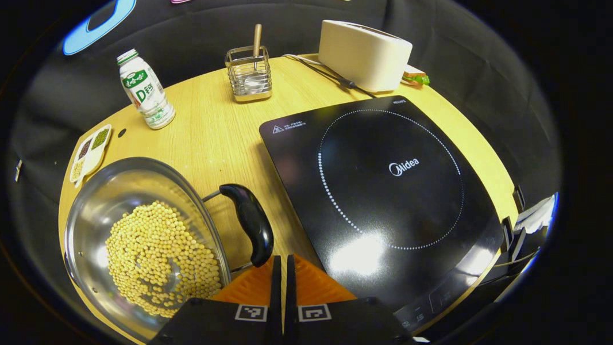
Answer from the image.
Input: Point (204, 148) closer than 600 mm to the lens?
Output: Yes
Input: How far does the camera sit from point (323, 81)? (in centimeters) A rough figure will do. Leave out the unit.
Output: 37
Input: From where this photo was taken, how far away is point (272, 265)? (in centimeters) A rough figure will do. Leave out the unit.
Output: 11
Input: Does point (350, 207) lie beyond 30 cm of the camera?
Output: No
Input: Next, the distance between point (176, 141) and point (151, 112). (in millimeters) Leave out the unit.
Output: 91
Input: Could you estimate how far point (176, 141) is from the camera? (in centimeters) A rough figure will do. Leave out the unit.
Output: 26
